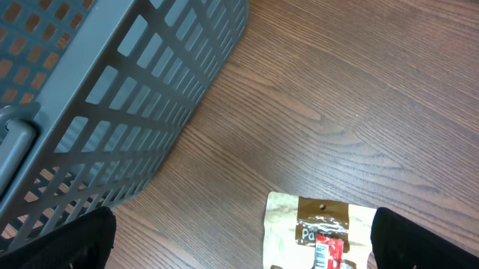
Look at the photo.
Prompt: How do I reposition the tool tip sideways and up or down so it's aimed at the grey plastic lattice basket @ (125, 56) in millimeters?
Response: left: 72 millimeters and up: 50 millimeters

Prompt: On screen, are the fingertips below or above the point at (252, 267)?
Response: above

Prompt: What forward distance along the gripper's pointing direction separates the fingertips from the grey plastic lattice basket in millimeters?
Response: 87 millimeters

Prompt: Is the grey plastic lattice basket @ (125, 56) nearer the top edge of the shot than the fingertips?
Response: yes

